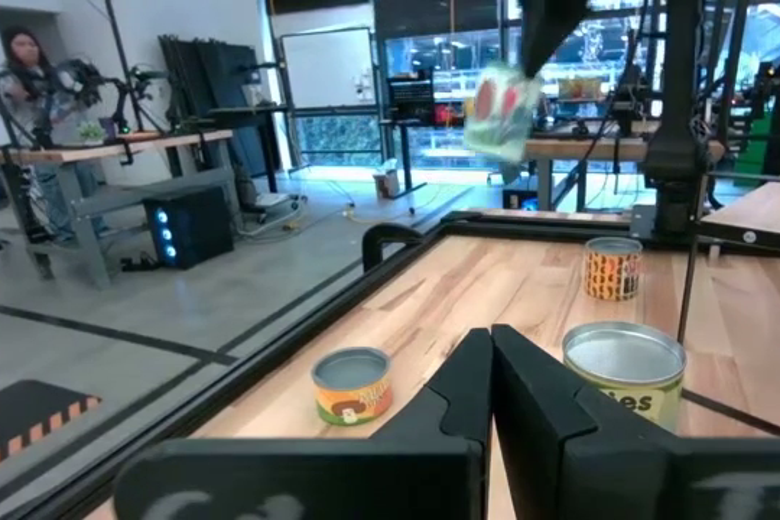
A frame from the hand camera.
**Tell me the end-effector-frame translation to the green-labelled can @ (621, 354). I need it in cm. Use signs: + is right and down and forward.**
+9.0, +8.4, +13.7

